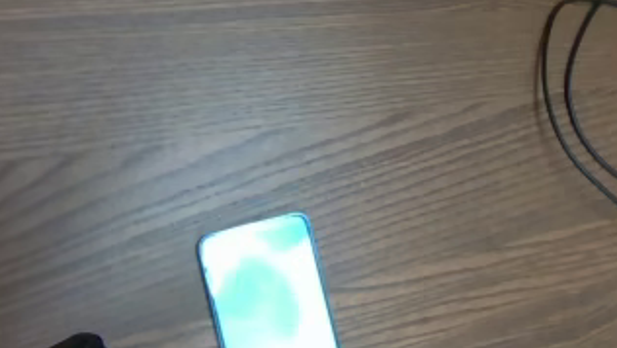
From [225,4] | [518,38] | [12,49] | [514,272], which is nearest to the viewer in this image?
[12,49]

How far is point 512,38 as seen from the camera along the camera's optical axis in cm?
53.8

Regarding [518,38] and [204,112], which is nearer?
[204,112]

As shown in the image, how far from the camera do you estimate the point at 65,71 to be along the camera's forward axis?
44.0 cm

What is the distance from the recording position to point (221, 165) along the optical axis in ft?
1.50

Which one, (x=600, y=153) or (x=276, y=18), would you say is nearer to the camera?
(x=276, y=18)

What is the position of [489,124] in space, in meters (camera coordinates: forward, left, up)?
(0.519, -0.152, 0.042)

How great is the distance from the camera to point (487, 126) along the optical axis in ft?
1.70

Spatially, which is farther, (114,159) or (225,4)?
(225,4)

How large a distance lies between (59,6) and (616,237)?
0.48m

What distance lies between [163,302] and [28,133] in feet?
0.44

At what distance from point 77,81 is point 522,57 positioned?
0.35 m

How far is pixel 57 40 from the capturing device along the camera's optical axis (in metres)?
0.44

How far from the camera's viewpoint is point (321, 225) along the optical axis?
0.47 metres

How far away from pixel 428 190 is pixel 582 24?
0.23m

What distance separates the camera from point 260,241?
17.69 inches

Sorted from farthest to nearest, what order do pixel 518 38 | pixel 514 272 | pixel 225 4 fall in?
pixel 518 38
pixel 514 272
pixel 225 4

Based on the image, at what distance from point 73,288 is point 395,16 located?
30.2 centimetres

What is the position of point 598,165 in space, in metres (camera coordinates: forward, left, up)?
(0.545, -0.264, 0.007)

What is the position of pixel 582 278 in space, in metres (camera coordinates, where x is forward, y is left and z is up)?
(0.524, -0.238, -0.092)

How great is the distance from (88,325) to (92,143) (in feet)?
0.37

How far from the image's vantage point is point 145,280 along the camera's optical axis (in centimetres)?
43.5

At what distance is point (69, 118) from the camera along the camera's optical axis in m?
0.44
